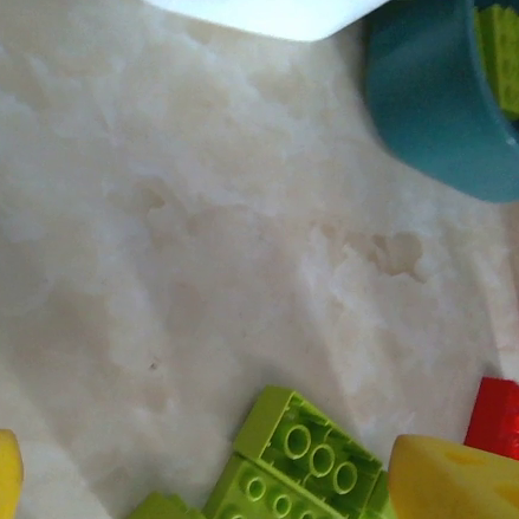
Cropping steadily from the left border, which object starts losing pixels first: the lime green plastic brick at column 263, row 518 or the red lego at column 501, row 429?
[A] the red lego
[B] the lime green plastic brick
[B]
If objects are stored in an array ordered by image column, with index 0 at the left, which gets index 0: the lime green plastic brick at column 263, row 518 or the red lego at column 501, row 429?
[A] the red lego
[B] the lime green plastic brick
[B]
